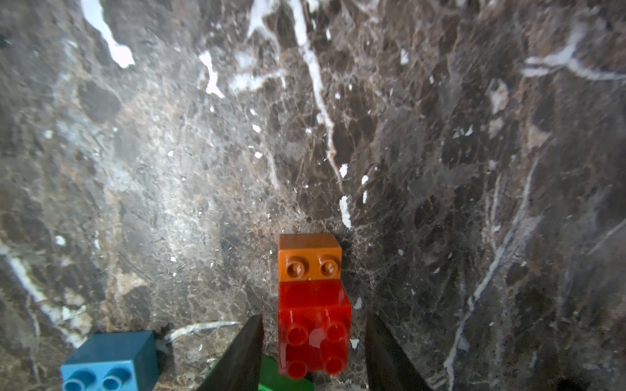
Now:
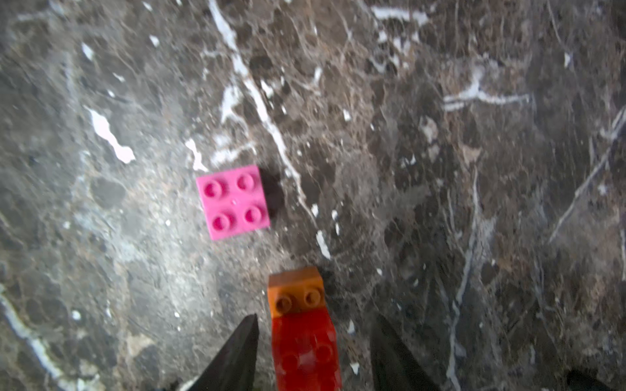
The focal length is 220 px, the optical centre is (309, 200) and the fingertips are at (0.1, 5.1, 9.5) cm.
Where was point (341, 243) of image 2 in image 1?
[366, 213]
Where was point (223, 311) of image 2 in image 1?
[225, 264]
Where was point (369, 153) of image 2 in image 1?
[420, 113]
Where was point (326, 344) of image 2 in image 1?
[339, 323]
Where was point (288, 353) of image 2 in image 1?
[296, 325]
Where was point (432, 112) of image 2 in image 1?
[508, 75]
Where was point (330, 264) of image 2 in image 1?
[349, 235]
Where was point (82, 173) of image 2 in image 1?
[67, 71]
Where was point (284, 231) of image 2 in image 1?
[304, 188]
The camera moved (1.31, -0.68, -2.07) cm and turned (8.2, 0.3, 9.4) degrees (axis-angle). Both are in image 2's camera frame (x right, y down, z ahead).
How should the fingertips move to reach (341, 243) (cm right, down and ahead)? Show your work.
Same point in image 1: (366, 213)
Lens distortion: small
Corrected for the turn = (366, 213) rotated by (-8.2, -0.3, -9.4) degrees = (370, 235)
Parallax in x = 370 − 341 = 29 px
Pixels from centre = 370 − 309 = 61 px
Depth = (focal length × move right − pixels from centre × move ahead) ÷ parallax = (220 × 1.31 − 61 × (-2.07)) ÷ 29 = (288.2 − (-126.27)) ÷ 29 = 414.47 ÷ 29 = 14.3 cm
Right of the camera ≈ 2.1 cm
Down from the camera ≈ 2.6 cm
Offset = (right, down, depth) − fingertips = (2.1, 2.6, 14.3) − (0.1, 5.1, 9.5) = (2.0, -2.5, 4.8) cm
Between the fingers? no
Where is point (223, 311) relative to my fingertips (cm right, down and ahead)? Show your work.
Same point in image 1: (225, 264)
Lens distortion: small, but non-square pixels can throw off triangulation
Depth by eye ≈ 13.8 cm
Right of the camera ≈ -5.4 cm
Down from the camera ≈ 6.5 cm
Offset = (right, down, depth) − fingertips = (-5.4, 6.5, 13.8) − (0.1, 5.1, 9.5) = (-5.5, 1.4, 4.3) cm
Between the fingers? no
